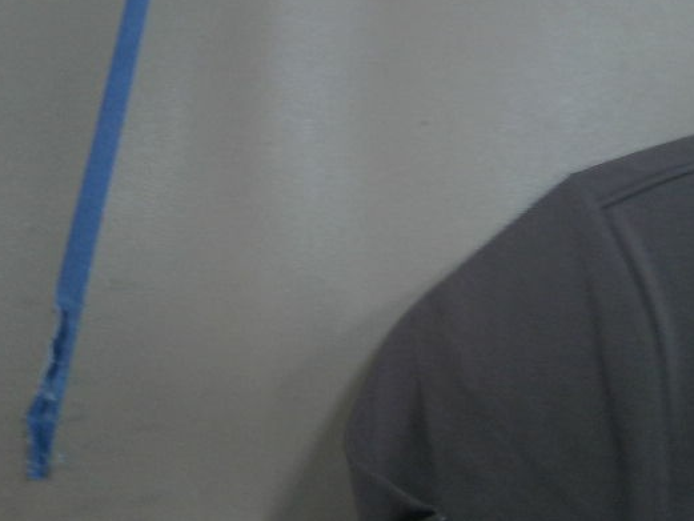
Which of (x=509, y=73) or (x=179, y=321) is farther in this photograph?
(x=509, y=73)

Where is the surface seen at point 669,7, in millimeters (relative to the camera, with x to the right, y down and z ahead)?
(150, -118, 285)

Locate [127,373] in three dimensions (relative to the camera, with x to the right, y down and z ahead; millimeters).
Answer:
(-73, 38, 209)

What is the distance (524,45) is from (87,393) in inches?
8.78

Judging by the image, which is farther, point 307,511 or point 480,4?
point 480,4

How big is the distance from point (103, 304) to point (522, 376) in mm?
149

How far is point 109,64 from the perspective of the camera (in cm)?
25.3

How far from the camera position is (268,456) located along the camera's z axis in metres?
0.203

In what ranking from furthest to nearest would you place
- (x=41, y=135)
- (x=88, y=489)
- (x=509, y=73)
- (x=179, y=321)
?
(x=509, y=73), (x=41, y=135), (x=179, y=321), (x=88, y=489)

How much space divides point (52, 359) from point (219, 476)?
6.8cm

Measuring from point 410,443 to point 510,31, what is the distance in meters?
0.183

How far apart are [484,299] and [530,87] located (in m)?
0.099

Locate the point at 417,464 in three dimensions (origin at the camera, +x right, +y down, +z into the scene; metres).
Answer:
(0.023, 0.066, 0.200)

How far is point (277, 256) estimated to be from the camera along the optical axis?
0.748 feet

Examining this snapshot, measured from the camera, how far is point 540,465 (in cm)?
20.5

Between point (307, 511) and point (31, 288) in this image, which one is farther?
point (31, 288)

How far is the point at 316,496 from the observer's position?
0.199 meters

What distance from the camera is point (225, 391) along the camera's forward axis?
209mm

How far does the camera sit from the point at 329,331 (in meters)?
0.219

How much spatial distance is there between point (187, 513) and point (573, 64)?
0.234m

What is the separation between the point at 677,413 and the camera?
21.5 cm

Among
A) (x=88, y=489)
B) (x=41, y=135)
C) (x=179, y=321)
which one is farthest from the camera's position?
(x=41, y=135)

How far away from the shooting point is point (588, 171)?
0.250m
